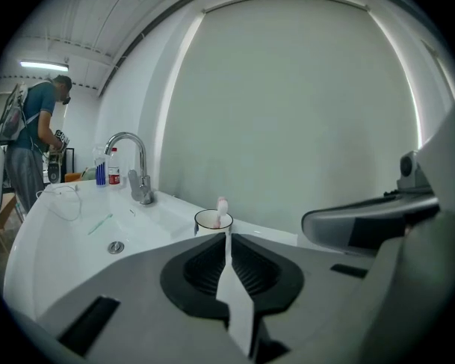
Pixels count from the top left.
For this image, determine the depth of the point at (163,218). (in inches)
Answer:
Depth: 12.4 in.
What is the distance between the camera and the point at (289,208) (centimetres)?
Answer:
The camera is 41.2 cm from the point at (289,208).
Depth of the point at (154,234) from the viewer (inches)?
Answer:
Around 10.9 in.
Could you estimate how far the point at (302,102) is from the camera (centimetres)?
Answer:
That's 34.3 cm.
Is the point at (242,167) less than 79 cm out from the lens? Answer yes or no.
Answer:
yes
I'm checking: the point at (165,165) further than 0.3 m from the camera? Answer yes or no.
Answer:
yes
